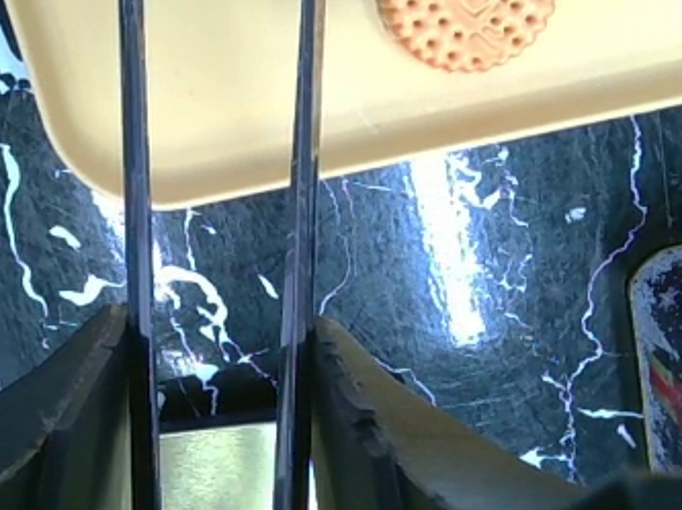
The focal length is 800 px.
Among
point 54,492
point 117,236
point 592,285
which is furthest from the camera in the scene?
point 592,285

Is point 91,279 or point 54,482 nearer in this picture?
point 54,482

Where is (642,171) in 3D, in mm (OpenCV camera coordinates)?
(93, -27, 263)

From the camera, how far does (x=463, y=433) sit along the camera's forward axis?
0.300 feet

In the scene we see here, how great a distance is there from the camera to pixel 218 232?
0.849 feet

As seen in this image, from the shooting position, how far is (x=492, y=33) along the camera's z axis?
229 millimetres

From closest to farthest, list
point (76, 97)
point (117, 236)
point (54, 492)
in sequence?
point (54, 492), point (76, 97), point (117, 236)

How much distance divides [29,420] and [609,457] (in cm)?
26.0

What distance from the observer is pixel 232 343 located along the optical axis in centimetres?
27.5

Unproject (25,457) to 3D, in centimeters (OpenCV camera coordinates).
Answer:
(-3.0, 2.0, 7.4)

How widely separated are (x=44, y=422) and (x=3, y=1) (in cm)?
18.1

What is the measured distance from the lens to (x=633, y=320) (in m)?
0.278

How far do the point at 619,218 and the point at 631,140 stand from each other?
0.026 meters

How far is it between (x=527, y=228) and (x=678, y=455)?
0.087 meters

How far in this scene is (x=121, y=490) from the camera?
0.400 ft

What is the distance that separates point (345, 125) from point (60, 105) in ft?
0.283

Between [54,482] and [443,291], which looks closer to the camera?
[54,482]

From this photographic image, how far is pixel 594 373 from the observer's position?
0.291 meters

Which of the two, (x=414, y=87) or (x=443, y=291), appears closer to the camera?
(x=414, y=87)

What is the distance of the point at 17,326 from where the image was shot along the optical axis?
0.871ft

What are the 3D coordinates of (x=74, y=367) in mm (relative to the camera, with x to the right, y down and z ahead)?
(-36, 15, 105)

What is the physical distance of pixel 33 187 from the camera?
247mm

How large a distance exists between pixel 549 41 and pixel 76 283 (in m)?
0.167
